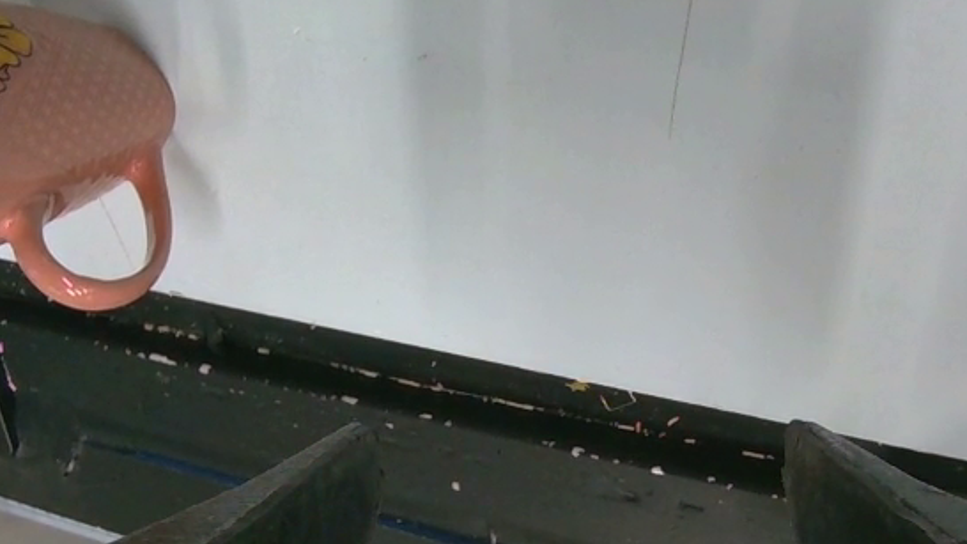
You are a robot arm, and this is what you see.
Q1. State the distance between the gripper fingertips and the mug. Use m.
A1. 0.207 meters

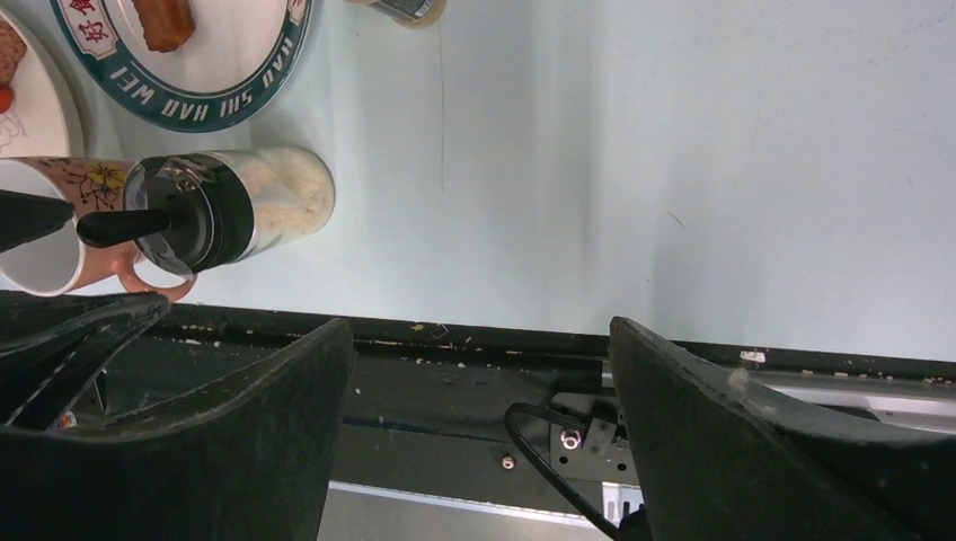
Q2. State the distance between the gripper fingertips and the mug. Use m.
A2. 0.311 meters

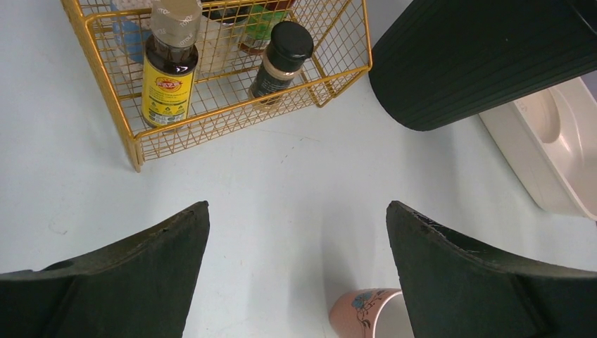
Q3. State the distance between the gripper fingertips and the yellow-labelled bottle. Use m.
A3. 0.142 meters

